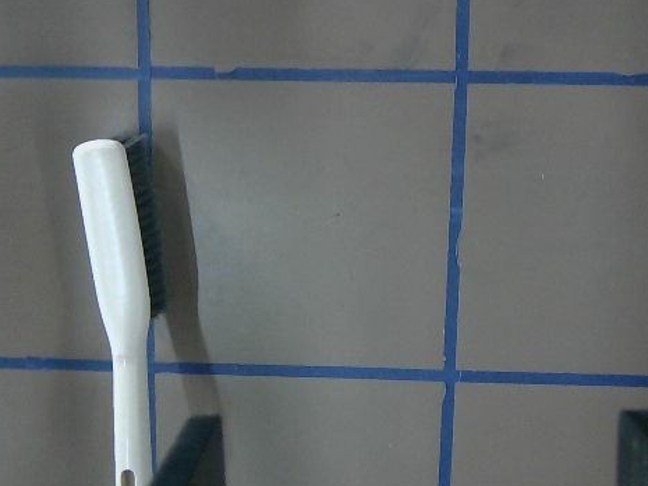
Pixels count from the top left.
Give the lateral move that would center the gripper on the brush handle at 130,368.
left: 18.5cm
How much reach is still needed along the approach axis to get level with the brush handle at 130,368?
about 29.5cm
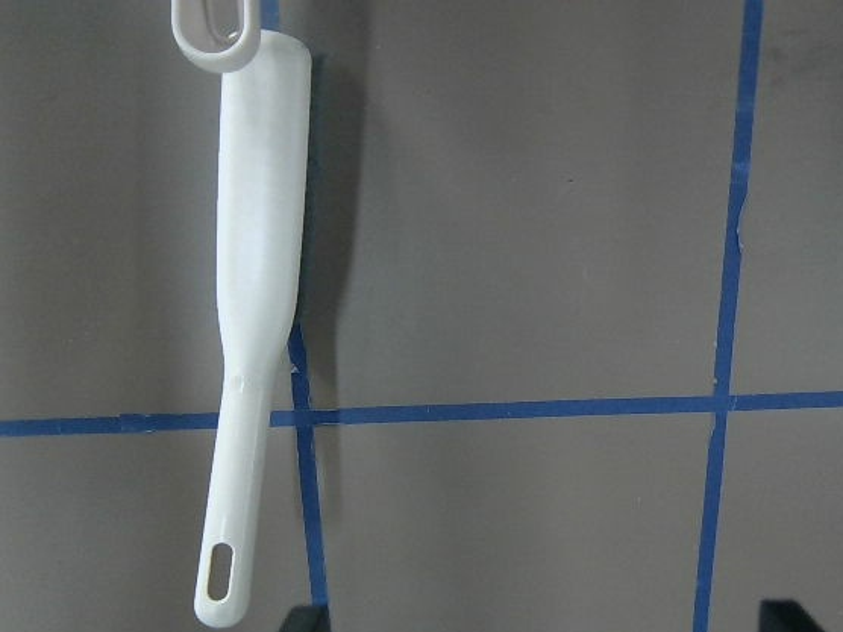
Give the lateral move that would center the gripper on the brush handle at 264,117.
left: 11.2cm
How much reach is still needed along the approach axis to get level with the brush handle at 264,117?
about 16.7cm
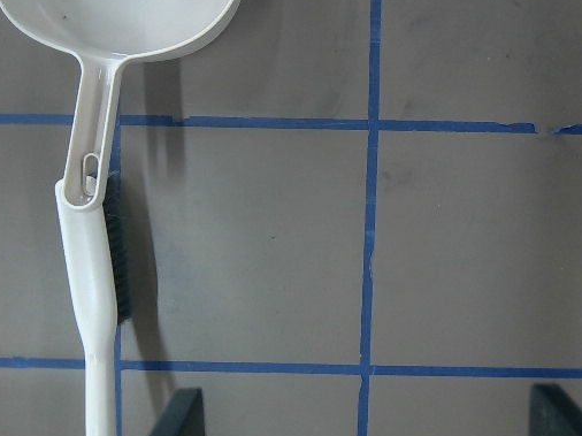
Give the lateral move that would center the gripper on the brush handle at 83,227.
left: 22.1cm
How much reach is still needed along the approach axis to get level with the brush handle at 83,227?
about 30.1cm
